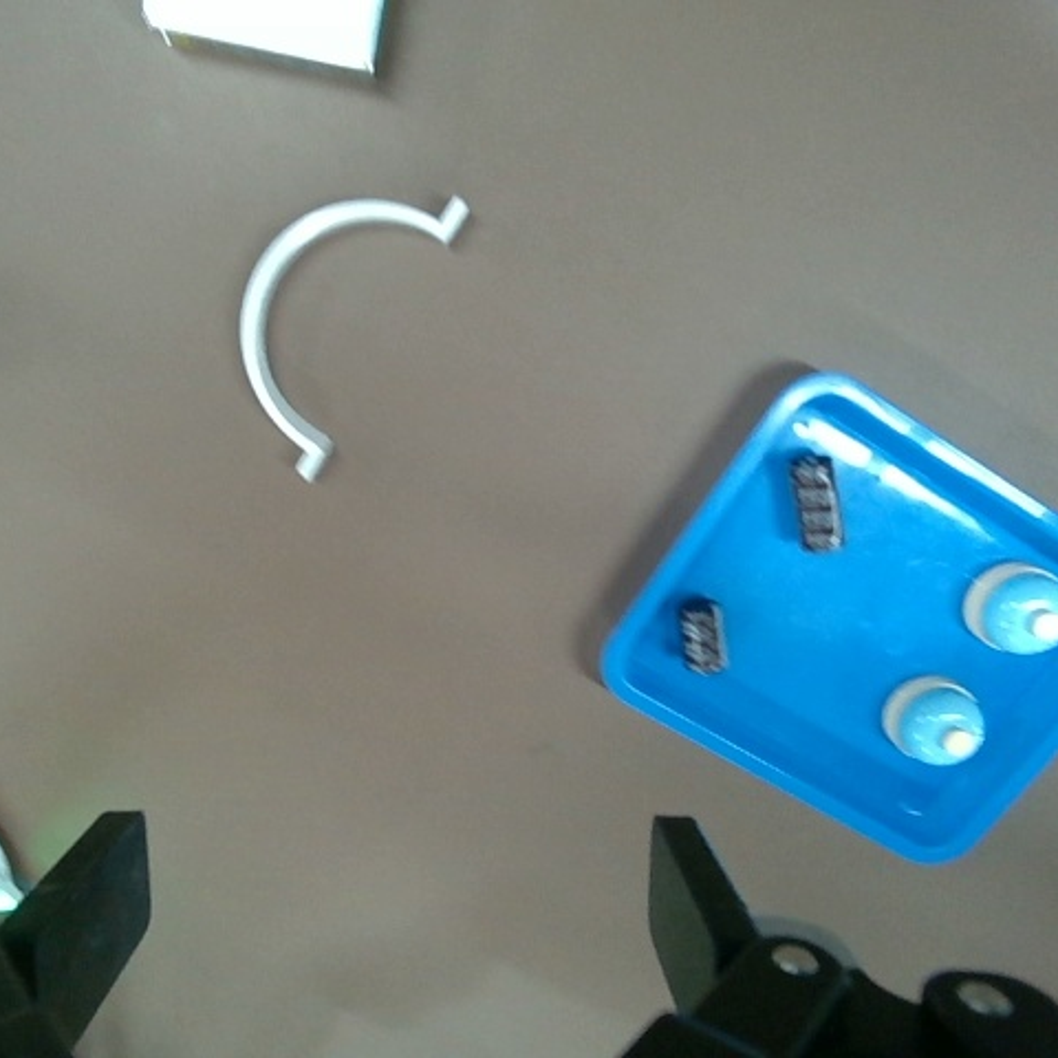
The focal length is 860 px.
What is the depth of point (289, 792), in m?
0.659
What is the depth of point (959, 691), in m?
0.616
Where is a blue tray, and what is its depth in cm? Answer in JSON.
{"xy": [829, 629], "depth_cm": 61.9}
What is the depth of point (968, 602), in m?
0.608
